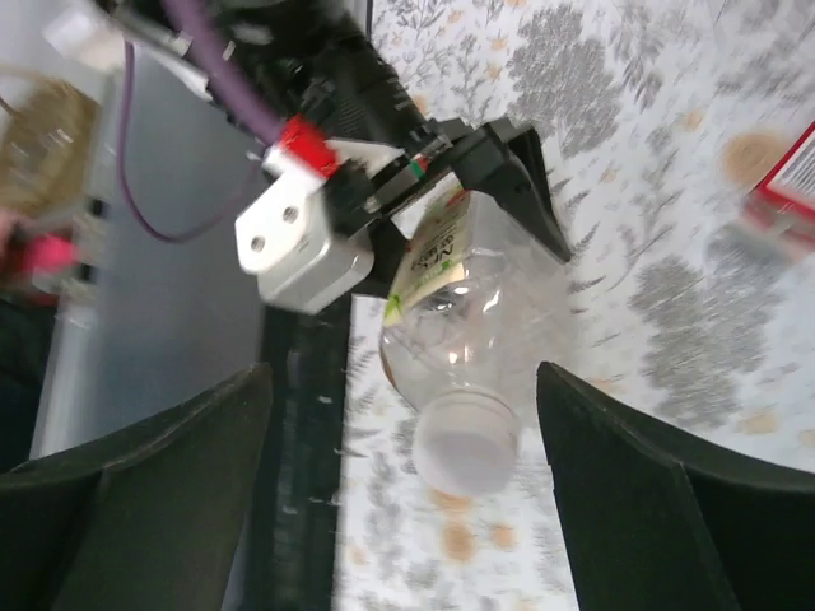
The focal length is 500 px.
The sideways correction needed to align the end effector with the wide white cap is 22 mm right.
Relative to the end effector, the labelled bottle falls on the right.
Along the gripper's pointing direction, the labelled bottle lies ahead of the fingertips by 49 mm.
